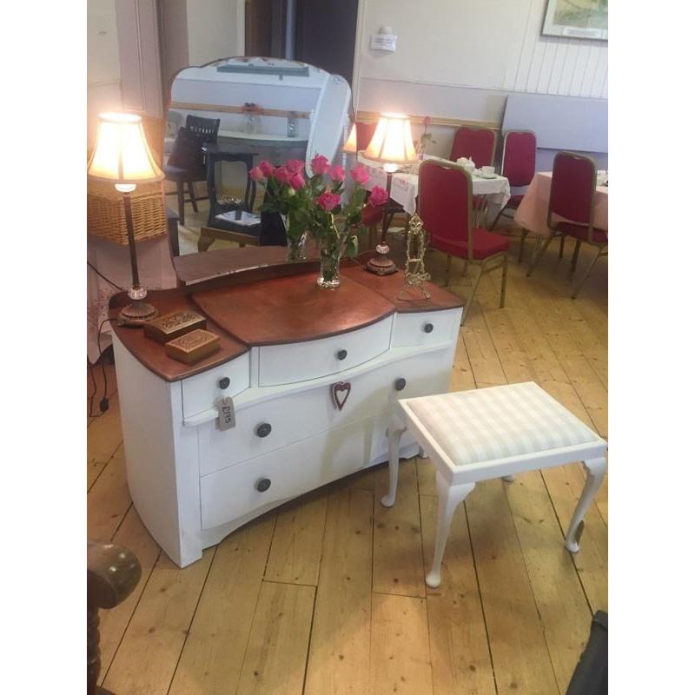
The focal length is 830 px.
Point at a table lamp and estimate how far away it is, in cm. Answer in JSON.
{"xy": [125, 175], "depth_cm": 180.1}
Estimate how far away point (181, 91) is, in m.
2.011
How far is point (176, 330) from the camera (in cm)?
189.5
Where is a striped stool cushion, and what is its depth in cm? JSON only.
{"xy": [499, 423], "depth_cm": 200.3}
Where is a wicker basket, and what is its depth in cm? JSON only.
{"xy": [115, 212], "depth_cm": 223.3}
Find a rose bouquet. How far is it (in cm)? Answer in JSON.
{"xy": [320, 208], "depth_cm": 208.3}
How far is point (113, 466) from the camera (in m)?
2.333
